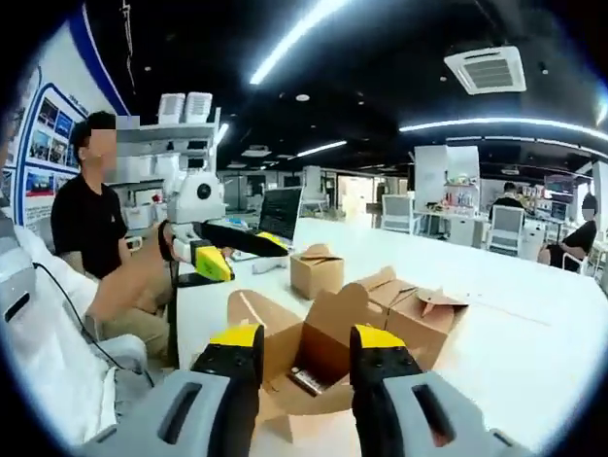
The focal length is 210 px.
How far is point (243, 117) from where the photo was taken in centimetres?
353.2

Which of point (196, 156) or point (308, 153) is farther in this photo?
point (308, 153)

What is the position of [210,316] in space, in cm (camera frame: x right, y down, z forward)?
(-18.9, 17.6, 35.4)

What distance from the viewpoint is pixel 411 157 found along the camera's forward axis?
472.0 centimetres

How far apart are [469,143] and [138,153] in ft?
21.791

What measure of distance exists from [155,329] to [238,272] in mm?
421

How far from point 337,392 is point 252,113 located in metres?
4.165

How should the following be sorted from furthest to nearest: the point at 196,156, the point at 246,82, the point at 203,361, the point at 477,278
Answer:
the point at 196,156
the point at 246,82
the point at 477,278
the point at 203,361

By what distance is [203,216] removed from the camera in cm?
25.5

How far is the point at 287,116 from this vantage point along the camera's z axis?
362.2cm

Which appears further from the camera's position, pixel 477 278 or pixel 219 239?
pixel 477 278

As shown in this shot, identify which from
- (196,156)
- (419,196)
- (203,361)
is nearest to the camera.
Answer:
(203,361)

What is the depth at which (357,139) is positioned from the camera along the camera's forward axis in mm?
4623

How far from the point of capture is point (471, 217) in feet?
7.558

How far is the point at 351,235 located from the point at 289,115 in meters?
3.404

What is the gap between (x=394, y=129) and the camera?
384.2 centimetres

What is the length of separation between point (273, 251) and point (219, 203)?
10.8 centimetres

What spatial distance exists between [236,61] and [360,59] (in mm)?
1516

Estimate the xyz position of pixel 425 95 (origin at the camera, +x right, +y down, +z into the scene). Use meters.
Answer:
(1.828, -2.013, 2.197)

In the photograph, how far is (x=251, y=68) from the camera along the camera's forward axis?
6.588ft

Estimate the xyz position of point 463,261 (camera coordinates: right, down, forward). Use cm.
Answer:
(61.7, 12.4, 60.7)

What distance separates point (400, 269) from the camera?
0.591m

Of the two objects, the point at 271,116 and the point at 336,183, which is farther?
the point at 336,183
